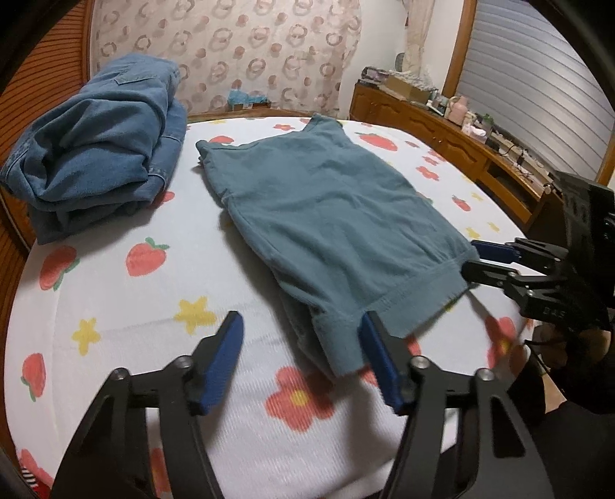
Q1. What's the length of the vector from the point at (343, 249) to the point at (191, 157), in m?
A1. 0.207 metres

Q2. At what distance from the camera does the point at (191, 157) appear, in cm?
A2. 23.8 centimetres

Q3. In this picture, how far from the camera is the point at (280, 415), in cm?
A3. 9.5 centimetres

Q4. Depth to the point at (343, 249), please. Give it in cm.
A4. 15.7 centimetres

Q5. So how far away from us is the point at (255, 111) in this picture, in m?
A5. 1.172 metres

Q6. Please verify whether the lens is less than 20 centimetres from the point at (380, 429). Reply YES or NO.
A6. YES

